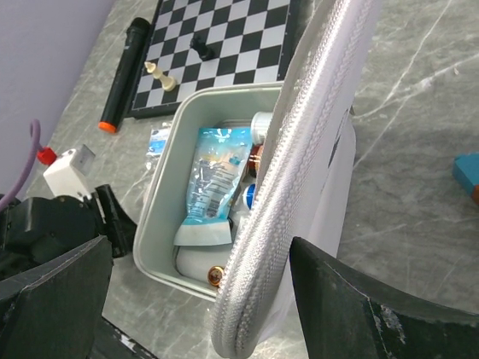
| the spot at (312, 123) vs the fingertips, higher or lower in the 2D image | higher |
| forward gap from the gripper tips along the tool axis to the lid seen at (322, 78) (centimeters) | 1.9 |
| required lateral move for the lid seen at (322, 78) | right |
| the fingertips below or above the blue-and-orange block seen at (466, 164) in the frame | below |
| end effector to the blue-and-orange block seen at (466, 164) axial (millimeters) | 147 |
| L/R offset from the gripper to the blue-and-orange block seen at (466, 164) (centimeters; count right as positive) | +24.1 |
